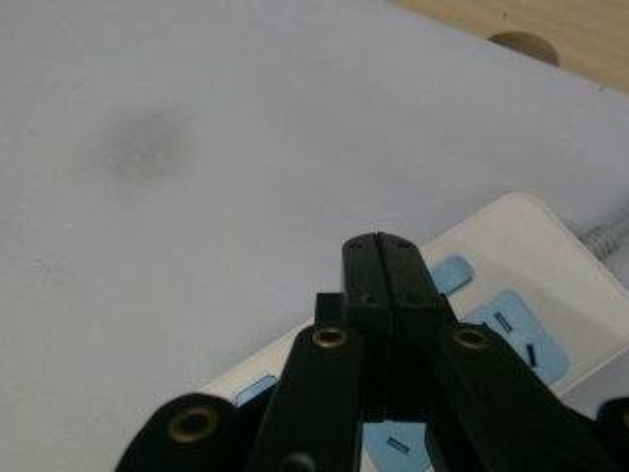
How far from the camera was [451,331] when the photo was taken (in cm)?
7.0

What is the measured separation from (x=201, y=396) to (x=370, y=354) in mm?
30

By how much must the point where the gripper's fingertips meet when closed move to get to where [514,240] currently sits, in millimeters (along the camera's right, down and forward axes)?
(64, -5, 50)

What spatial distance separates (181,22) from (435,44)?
0.550 ft

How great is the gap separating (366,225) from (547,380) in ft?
0.330

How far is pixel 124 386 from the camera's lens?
200mm

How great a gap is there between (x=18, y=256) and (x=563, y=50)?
0.337 m

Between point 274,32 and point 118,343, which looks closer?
point 118,343

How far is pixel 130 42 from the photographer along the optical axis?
290mm

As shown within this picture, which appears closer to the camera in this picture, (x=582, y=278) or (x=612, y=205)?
(x=582, y=278)

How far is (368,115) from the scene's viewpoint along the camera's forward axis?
230 mm

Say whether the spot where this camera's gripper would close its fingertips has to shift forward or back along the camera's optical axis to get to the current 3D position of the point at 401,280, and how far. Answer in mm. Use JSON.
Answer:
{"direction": "back", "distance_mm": 29}

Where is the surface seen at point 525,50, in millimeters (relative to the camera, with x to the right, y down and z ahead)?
(129, -113, 254)

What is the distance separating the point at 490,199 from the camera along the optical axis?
0.657ft

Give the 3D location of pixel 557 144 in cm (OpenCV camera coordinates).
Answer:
(11.9, -4.5, 20.4)

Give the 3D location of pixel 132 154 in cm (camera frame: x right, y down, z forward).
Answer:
(-10.5, -4.7, 25.1)

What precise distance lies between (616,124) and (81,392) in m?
0.286

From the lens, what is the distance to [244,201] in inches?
8.84

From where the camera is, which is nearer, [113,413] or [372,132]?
[113,413]

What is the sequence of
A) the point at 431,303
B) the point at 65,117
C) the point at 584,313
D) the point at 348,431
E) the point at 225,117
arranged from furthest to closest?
1. the point at 65,117
2. the point at 225,117
3. the point at 584,313
4. the point at 431,303
5. the point at 348,431

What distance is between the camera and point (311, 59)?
0.829ft

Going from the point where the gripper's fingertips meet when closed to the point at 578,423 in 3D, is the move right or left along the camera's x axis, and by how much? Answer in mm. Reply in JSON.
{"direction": "right", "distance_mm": 19}

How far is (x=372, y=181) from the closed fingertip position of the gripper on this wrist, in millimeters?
109

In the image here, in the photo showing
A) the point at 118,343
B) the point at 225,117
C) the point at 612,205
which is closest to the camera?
the point at 612,205

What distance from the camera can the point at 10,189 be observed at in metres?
0.260

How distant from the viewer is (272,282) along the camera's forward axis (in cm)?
20.5

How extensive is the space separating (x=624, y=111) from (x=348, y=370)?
0.220 meters
